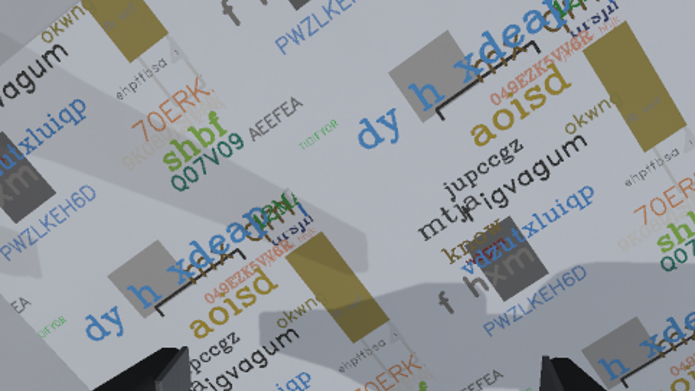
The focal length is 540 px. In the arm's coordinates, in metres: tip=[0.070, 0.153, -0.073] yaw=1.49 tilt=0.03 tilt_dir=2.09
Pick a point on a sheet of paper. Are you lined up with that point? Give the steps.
Sheet of paper: at (436, 176)
Going straight down, the gripper lands at: (369, 327)
Offset right in the image ≈ 0.017 m
Offset up in the image ≈ 0.041 m
Image right, in the arm's axes = (cos(yaw), sin(yaw)) = (cos(1.49), sin(1.49)) = (0.081, 0.997)
Image up, in the arm's axes = (-sin(yaw), cos(yaw)) = (-0.997, 0.081)
Move = offset right × image right + offset up × image up = 0.017 × (0.081, 0.997) + 0.041 × (-0.997, 0.081) = (-0.040, 0.020) m
New position = tip + move = (0.070, 0.153) + (-0.040, 0.020) = (0.030, 0.173) m
Distance to move = √((-0.040)² + 0.020²) = 0.045 m
Lined up (within 0.02 m)? 0.045 ≥ 0.02, so no
